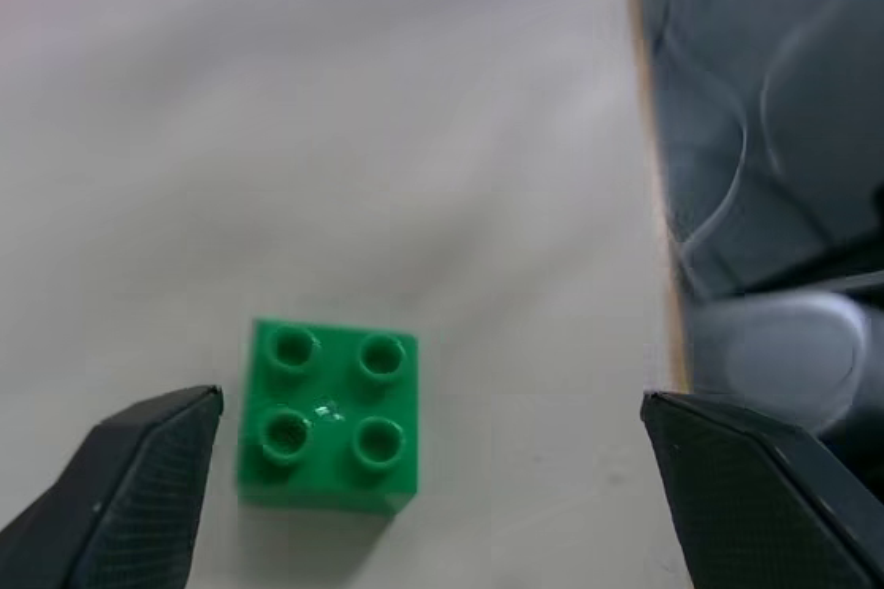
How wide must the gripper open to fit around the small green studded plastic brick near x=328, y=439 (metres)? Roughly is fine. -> 0.03 m
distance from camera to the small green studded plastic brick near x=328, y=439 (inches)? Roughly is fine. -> 4 in
